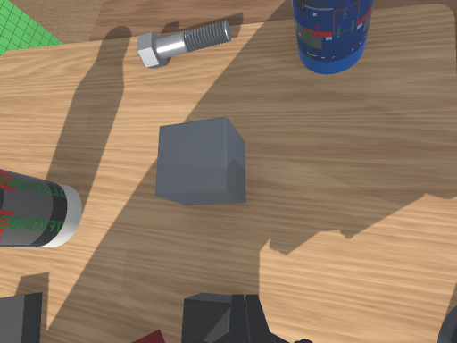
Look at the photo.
Measured against the block at (x=201, y=163) and the cube at (x=205, y=317), the gripper tips sit closer to the cube.
Projected onto the approach axis, the distance from the fingertips to the bolt at (x=179, y=43) comes to 10.4cm.
Distance from the fingertips to point (x=30, y=96): 29.8cm.
From the hand's current position, the bolt at (x=179, y=43) is to the left.
Aligning the TCP with point (x=6, y=325) requires a shift to the left.
Seen from the wrist camera, point (x=456, y=99) is offset from the fingertips by 13.0cm to the right.
In end-effector coordinates, the vertical delta from the gripper's pointing axis to the bolt at (x=179, y=43) is 15.9cm up.
Seen from the hand camera, aiming at point (x=6, y=325) calls for a shift down.
